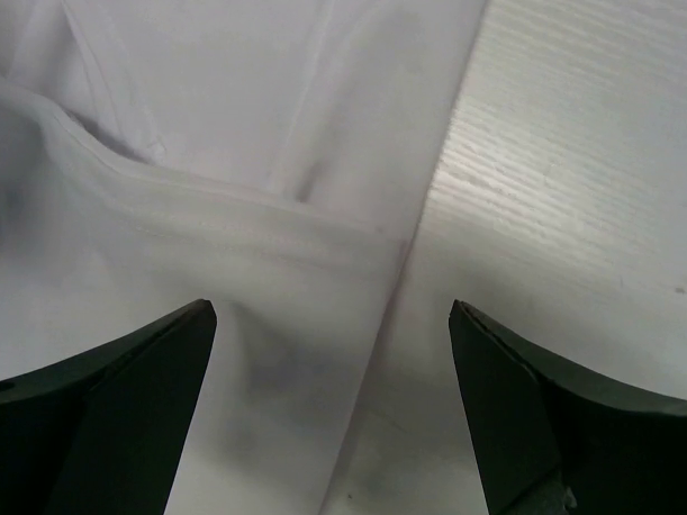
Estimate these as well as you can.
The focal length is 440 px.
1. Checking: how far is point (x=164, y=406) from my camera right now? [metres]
0.111
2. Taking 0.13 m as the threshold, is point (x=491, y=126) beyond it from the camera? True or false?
True.
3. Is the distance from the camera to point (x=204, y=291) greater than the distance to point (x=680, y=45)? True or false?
True.
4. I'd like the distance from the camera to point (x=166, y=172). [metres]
0.193
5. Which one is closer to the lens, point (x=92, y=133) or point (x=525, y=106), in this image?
point (x=525, y=106)
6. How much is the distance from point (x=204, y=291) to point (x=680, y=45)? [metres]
0.205
